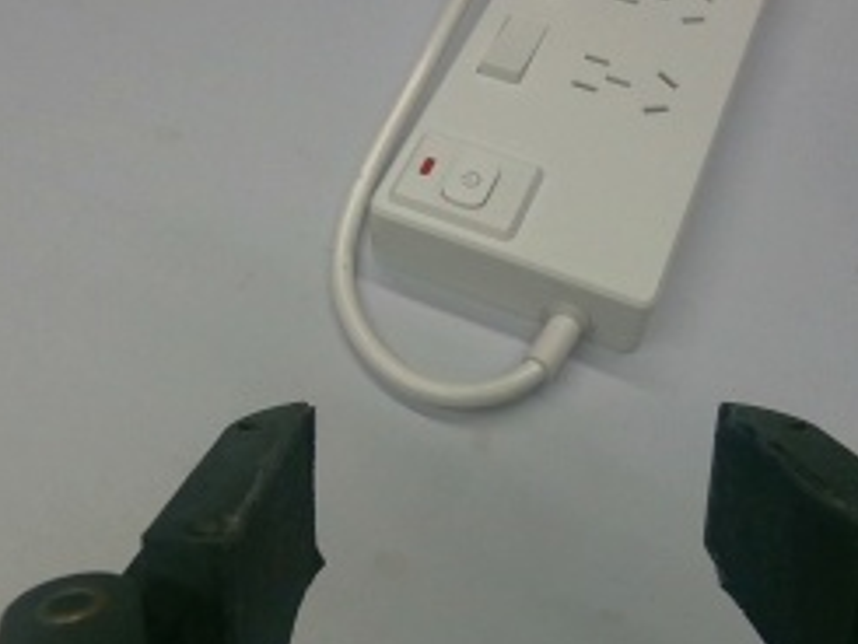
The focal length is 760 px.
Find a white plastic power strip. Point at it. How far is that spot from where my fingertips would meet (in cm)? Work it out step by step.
Where the fingertips would meet: pixel (503, 456), depth ≈ 11.2 cm
White plastic power strip: pixel (534, 190), depth ≈ 21.9 cm
Ahead = object depth − fingertip depth = 21.9 − 11.2 = 10.7 cm
Right of the fingertips ≈ 1.7 cm
Down from the fingertips ≈ -7.0 cm
Distance = √(ahead² + right² + down²) = √(10.7² + 1.7² + (-7.0)²) = 12.9 cm
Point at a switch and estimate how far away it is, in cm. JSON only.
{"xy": [520, 36], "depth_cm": 24.5}
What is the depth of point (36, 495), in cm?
20.6
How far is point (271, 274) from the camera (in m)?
0.237
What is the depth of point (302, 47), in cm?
27.9
